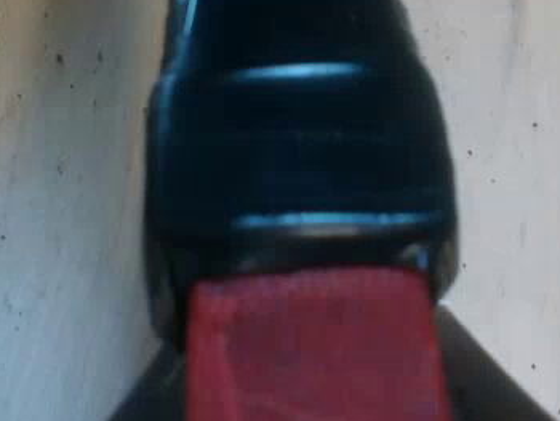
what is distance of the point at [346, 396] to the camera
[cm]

8.2

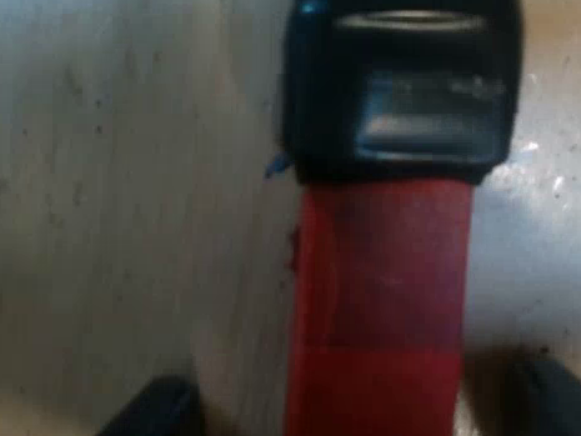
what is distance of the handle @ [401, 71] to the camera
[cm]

8.6

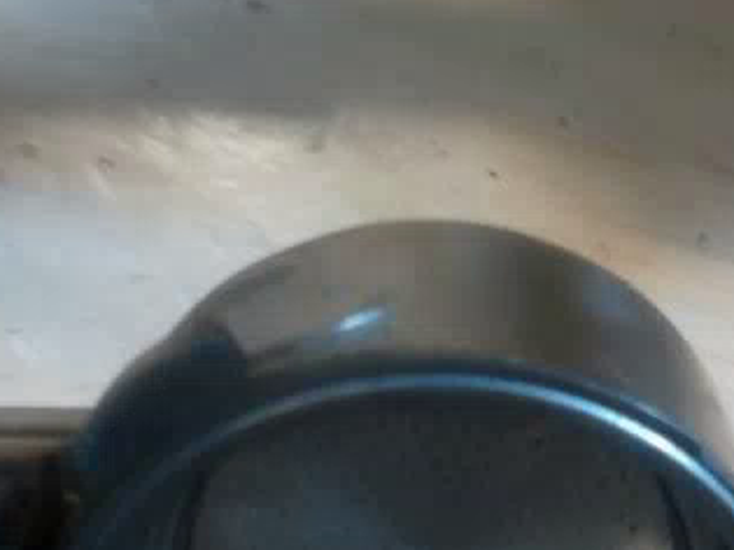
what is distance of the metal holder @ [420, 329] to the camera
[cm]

10.2

